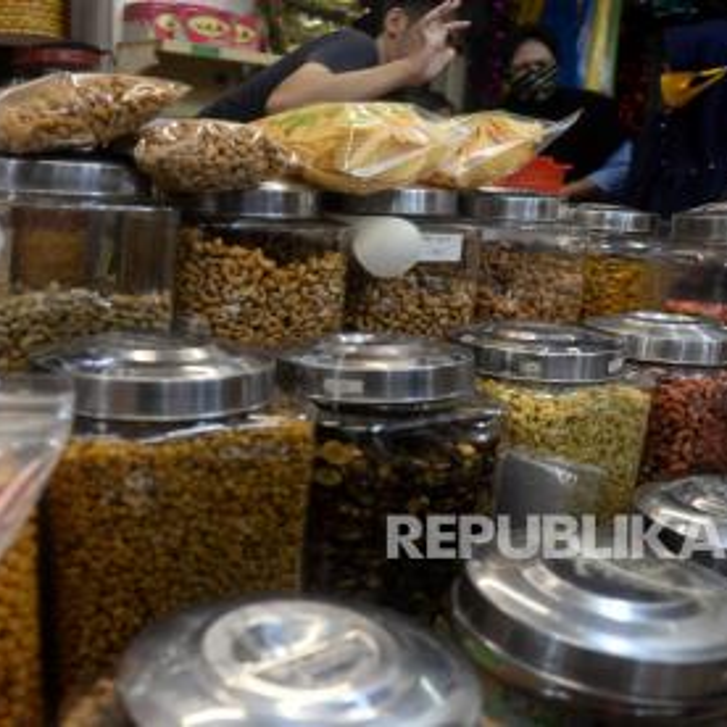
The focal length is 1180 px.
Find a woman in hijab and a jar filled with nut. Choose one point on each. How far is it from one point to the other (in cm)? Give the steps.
Woman in hijab: at (701, 119), depth ≈ 294.9 cm
Jar filled with nut: at (167, 491), depth ≈ 74.1 cm
Gap in the image plane ≈ 128.2 cm
Depth gap = 294.9 − 74.1 = 220.8 cm
Total distance = √(gap in the image plane² + depth gap²) = √(128.2² + 220.8²) = 255.3 cm
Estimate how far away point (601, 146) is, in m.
3.338
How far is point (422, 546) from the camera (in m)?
0.858
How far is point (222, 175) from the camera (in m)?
0.970
